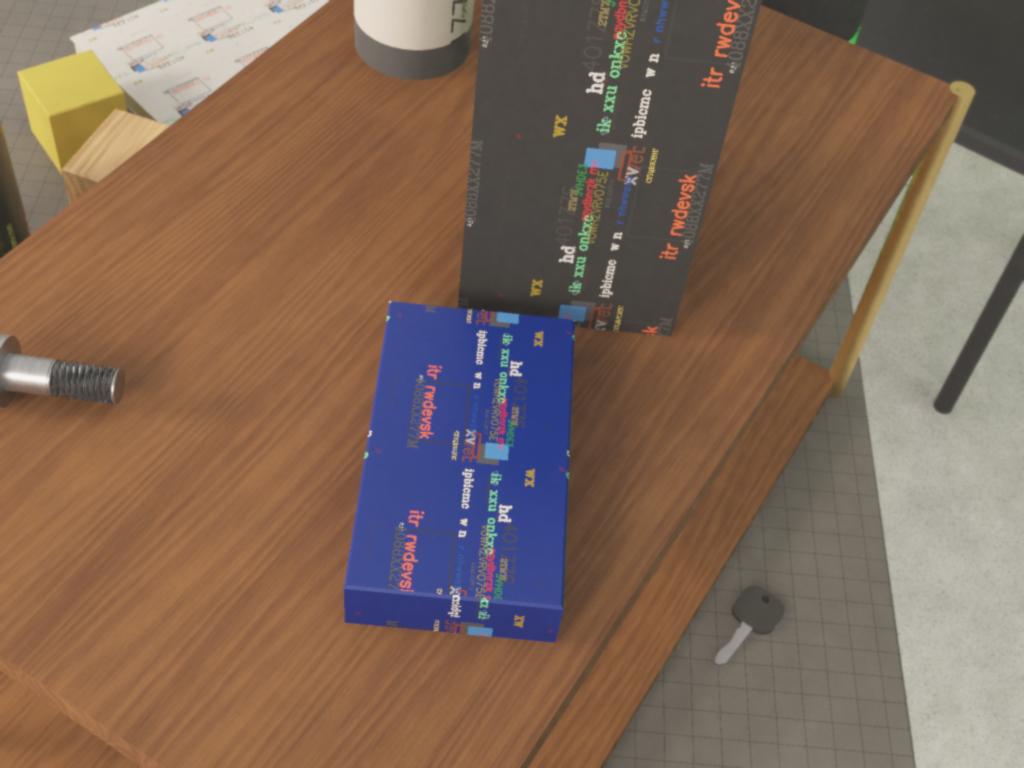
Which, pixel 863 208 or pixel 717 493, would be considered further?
pixel 717 493

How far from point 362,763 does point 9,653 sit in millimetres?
104

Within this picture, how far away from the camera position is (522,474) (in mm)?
403

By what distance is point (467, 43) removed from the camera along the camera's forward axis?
551 mm

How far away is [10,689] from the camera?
1.874 feet

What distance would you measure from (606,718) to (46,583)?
27.7 centimetres

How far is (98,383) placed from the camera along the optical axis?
418mm

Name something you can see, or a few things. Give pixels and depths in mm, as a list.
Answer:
- block (69, 102): 759 mm
- box (465, 476): 401 mm

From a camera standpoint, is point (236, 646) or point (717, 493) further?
point (717, 493)

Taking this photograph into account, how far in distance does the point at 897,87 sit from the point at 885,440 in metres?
1.398

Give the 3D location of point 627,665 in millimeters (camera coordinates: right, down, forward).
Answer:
(51, 125, 603)

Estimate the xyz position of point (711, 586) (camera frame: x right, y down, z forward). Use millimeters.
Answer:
(94, 96, 639)

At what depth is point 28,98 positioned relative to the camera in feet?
2.547

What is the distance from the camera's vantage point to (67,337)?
1.469 ft

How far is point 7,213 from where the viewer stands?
0.644m

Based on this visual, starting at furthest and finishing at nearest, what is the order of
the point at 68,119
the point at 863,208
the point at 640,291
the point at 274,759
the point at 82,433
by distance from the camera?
1. the point at 68,119
2. the point at 863,208
3. the point at 640,291
4. the point at 82,433
5. the point at 274,759

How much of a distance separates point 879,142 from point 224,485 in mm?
300

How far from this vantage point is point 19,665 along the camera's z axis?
1.226 feet
